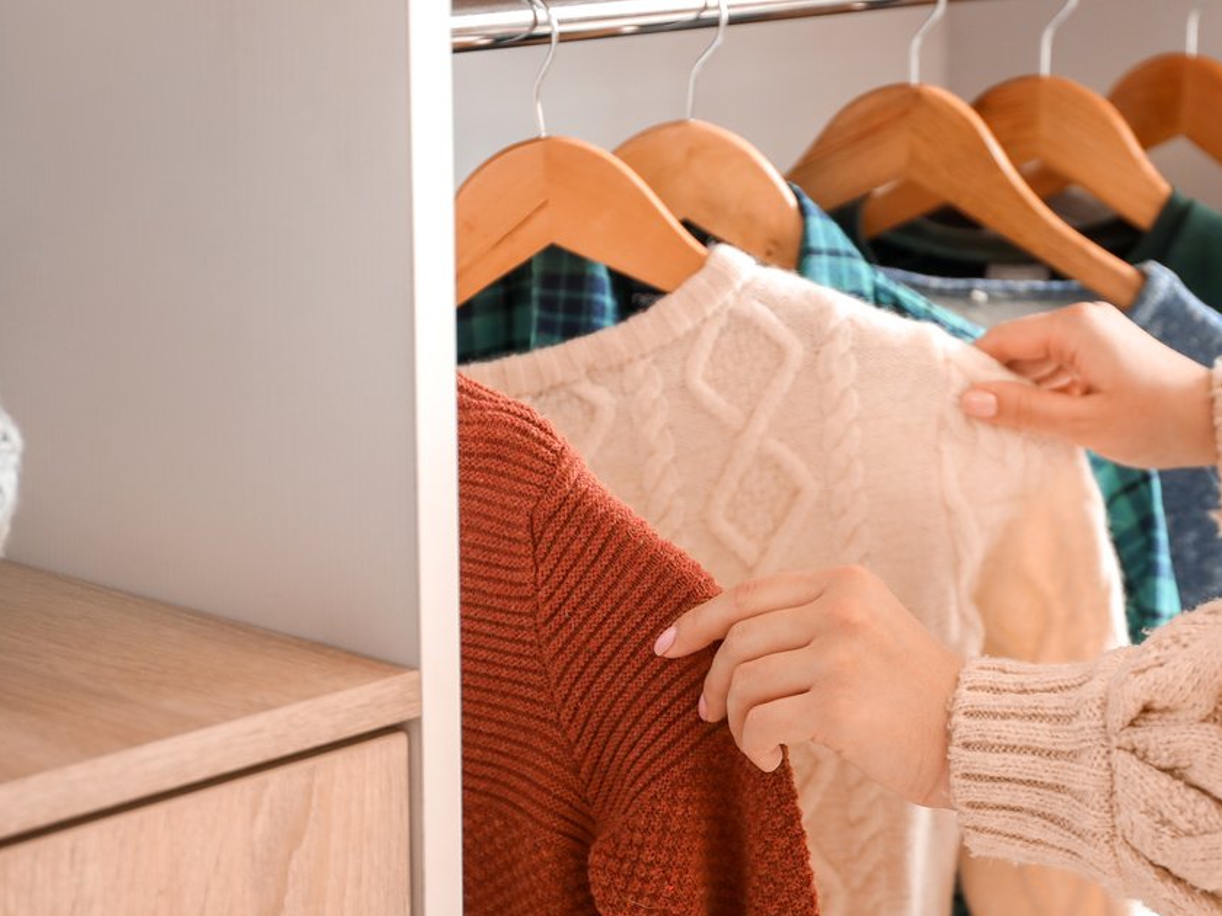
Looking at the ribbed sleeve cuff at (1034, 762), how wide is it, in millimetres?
About 86 mm
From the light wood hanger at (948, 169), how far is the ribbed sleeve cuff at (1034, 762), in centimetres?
About 51.3 cm
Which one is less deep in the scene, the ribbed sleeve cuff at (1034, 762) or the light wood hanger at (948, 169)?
The ribbed sleeve cuff
